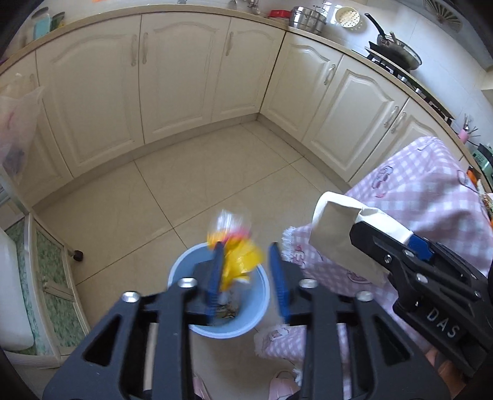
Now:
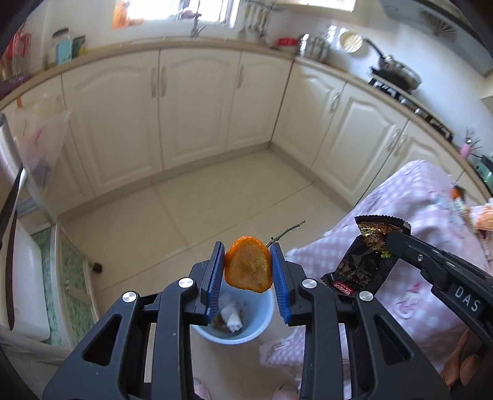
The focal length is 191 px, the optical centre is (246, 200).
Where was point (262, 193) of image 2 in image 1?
[250, 166]
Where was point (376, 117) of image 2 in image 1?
[374, 92]
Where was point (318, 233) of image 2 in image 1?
[310, 209]
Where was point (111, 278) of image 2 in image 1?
[93, 265]
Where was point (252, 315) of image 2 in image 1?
[246, 302]
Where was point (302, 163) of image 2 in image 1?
[292, 136]
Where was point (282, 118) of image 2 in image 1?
[272, 89]
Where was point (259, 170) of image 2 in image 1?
[246, 143]
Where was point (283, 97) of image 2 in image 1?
[274, 68]
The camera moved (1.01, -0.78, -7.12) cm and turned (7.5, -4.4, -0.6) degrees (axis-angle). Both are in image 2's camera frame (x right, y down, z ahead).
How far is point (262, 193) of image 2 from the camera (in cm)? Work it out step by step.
Same point in image 1: (250, 166)
Lens distortion: small
Corrected for the turn = (250, 166) rotated by (-7.5, 4.4, 0.6) degrees = (265, 191)
Parallax in x = 265 - 262 = 3 px, too small to triangulate
Depth by eye ~ 114.7 cm
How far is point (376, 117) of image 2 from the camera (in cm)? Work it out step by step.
Same point in image 1: (374, 92)
Lens distortion: too large to triangulate
Depth by eye ~ 76.7 cm
